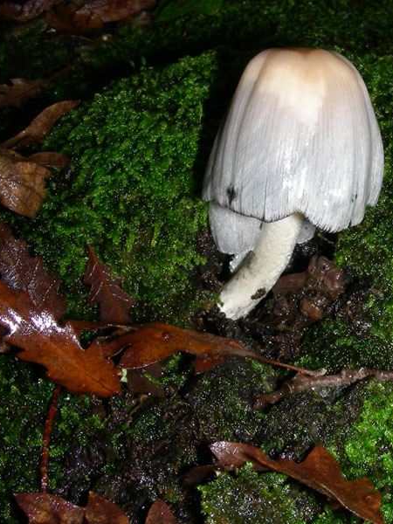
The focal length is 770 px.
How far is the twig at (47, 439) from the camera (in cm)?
25.8
